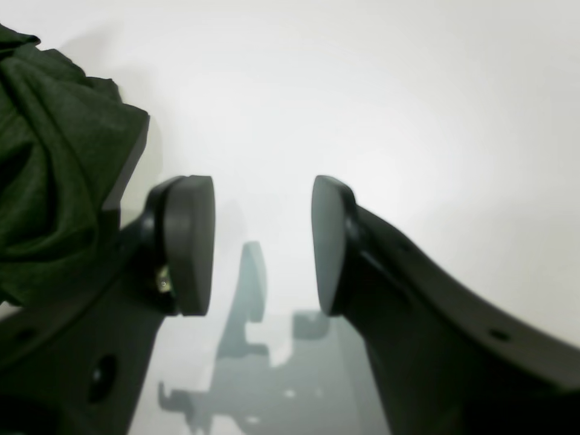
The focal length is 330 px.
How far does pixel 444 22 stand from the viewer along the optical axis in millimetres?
185

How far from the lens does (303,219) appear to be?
190 millimetres

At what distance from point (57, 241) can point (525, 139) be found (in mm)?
245

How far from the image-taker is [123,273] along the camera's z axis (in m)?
0.071

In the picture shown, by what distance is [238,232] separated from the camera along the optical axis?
0.644 feet

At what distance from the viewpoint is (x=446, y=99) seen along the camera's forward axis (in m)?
0.181

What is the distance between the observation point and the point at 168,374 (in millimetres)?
197

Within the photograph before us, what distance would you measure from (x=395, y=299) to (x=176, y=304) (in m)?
0.058

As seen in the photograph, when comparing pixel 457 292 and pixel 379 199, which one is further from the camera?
pixel 379 199

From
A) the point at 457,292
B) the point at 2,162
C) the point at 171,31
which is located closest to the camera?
the point at 457,292

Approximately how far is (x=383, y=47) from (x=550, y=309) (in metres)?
0.161

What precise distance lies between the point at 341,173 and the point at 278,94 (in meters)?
0.062

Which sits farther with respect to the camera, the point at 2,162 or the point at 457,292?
the point at 2,162

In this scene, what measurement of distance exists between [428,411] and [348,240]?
38mm

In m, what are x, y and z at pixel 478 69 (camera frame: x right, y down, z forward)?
(0.101, -0.079, 0.180)

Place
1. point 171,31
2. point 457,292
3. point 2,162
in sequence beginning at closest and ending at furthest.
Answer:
point 457,292, point 2,162, point 171,31

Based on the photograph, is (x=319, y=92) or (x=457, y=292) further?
(x=319, y=92)

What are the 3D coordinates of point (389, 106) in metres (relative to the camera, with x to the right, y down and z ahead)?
(0.055, -0.062, 0.186)

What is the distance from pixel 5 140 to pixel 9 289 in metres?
0.078

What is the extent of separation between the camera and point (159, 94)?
215 millimetres

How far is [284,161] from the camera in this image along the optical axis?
195 millimetres

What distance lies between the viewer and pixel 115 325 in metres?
0.069

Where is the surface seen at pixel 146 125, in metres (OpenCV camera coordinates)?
(-0.092, -0.058, 0.208)
